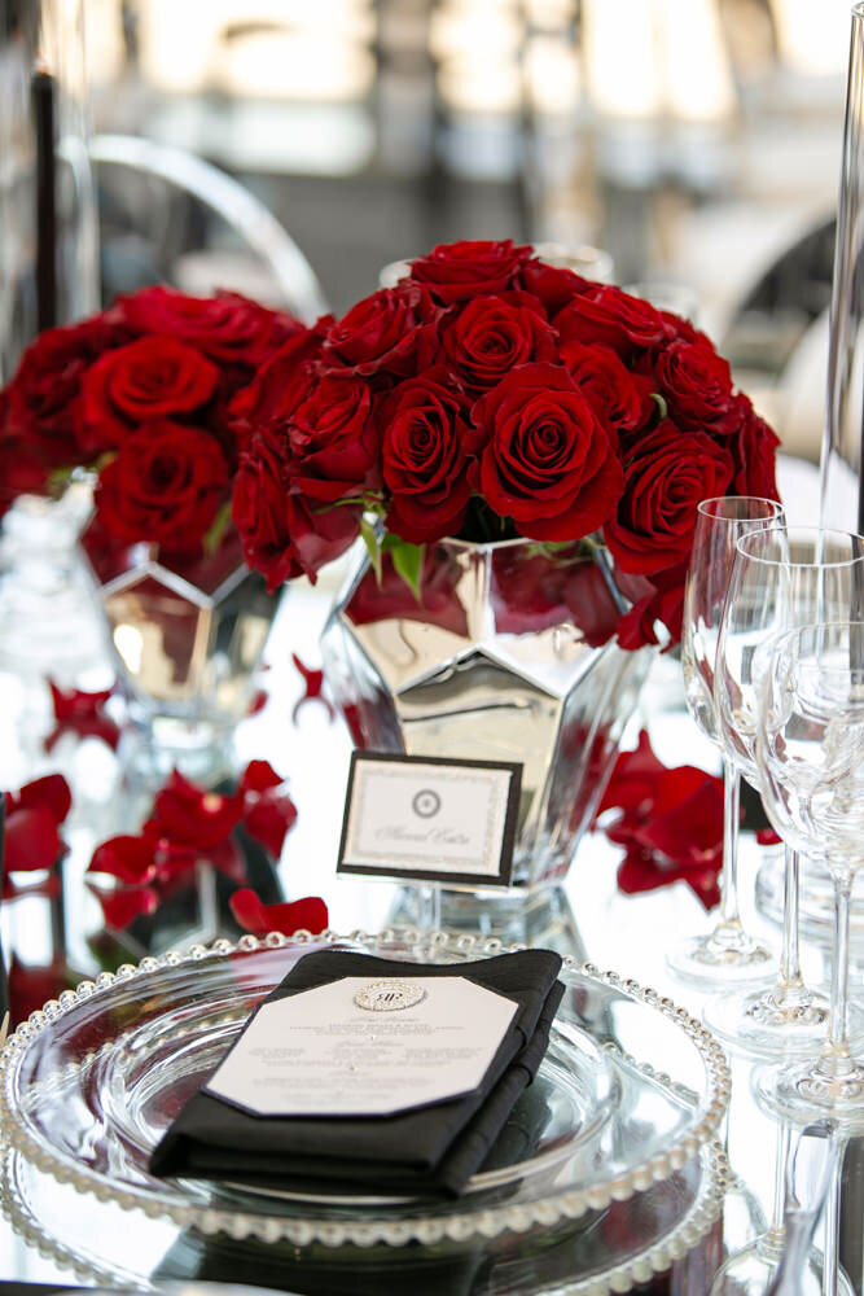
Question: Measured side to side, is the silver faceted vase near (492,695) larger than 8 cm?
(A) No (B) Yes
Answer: (B) Yes

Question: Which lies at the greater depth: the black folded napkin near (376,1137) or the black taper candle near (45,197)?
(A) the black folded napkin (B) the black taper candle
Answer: (B) the black taper candle

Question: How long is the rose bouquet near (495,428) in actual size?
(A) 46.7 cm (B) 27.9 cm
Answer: (B) 27.9 cm

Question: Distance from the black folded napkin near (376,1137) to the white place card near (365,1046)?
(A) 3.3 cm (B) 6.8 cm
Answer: (B) 6.8 cm

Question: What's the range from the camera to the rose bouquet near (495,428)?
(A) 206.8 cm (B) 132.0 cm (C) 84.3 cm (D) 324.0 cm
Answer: (B) 132.0 cm

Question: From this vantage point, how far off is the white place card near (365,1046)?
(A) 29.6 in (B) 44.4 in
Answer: (B) 44.4 in

